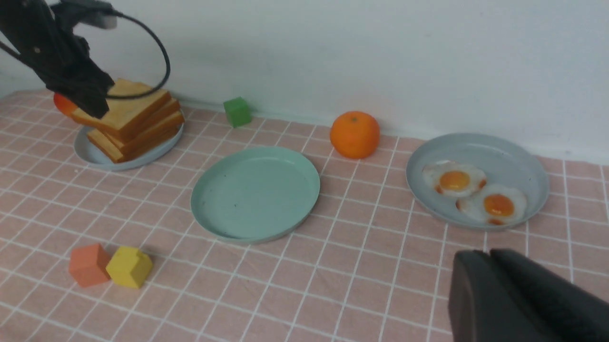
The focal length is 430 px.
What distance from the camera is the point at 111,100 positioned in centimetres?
73.7

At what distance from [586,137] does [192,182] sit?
581mm

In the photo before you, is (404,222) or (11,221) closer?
(404,222)

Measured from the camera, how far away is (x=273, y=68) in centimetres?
71.8

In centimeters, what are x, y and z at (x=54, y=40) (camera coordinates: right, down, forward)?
(-30.1, -16.1, 50.4)

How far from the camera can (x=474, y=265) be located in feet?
0.325

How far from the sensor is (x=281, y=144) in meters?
0.719

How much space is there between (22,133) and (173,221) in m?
0.429

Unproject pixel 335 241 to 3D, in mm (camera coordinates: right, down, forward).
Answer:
(29, 82, 563)

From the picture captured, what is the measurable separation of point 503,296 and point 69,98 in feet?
1.958

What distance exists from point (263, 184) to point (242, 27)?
0.254m

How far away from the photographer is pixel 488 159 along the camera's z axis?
25.27 inches

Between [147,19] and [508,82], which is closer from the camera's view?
[508,82]

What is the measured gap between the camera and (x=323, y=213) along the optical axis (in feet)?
1.974

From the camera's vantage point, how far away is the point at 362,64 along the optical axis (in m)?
0.656

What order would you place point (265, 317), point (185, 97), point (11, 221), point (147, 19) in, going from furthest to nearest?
point (185, 97)
point (147, 19)
point (11, 221)
point (265, 317)

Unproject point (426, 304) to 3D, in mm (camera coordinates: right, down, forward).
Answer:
(126, 142, 488)

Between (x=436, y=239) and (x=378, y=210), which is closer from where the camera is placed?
(x=436, y=239)

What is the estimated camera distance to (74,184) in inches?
27.33

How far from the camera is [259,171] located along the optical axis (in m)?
0.672

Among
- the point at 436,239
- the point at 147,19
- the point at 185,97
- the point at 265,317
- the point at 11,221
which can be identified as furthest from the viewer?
the point at 185,97

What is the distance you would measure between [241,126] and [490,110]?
409 millimetres

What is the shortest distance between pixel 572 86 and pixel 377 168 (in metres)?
0.279
